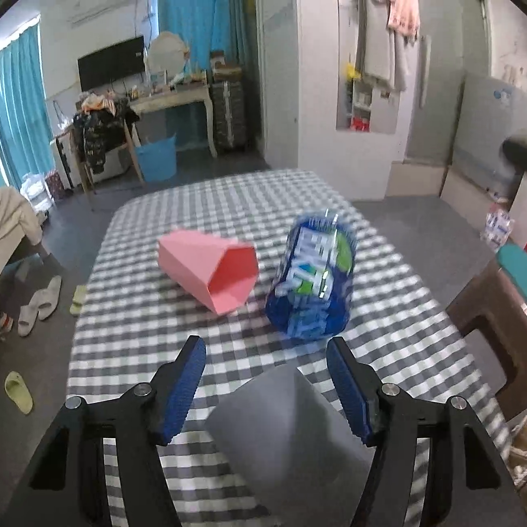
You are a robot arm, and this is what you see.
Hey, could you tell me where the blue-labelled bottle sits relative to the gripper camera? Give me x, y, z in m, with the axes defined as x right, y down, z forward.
(0.031, 0.015, 0.171)
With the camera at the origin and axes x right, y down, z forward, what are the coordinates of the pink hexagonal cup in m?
(-0.042, -0.008, 0.198)
